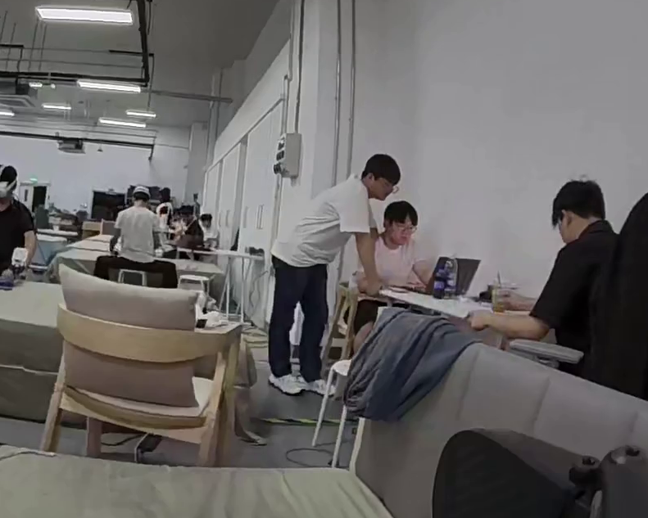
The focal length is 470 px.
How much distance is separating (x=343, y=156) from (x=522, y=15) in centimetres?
184.8

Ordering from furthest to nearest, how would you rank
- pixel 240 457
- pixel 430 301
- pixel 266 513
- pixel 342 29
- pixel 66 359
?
pixel 342 29 > pixel 430 301 > pixel 240 457 > pixel 66 359 > pixel 266 513

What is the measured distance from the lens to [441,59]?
3095 mm

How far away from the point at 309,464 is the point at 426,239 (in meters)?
1.795

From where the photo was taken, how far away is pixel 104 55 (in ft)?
23.694

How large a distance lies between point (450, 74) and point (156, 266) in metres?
3.465

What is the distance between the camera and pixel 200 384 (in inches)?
54.40

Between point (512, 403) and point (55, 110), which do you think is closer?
point (512, 403)

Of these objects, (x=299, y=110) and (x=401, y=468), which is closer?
(x=401, y=468)

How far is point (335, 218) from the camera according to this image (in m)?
2.722

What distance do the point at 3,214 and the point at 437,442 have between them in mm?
3153

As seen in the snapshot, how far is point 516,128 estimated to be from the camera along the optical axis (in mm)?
2414

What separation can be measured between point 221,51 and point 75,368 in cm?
816.5

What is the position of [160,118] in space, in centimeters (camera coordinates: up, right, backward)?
(244.7, -275.5, -743.2)

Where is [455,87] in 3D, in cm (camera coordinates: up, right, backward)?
(108.6, 92.7, -294.3)

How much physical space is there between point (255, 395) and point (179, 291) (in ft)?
5.809

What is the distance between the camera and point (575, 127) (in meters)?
2.021

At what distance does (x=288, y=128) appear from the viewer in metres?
4.337

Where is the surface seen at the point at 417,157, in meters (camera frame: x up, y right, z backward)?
(0.716, 0.707, -3.388)

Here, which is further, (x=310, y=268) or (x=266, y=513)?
(x=310, y=268)

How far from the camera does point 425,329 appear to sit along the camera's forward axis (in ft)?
2.768

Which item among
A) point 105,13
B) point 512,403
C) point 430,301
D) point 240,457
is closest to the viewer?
point 512,403

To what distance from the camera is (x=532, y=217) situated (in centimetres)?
229.5
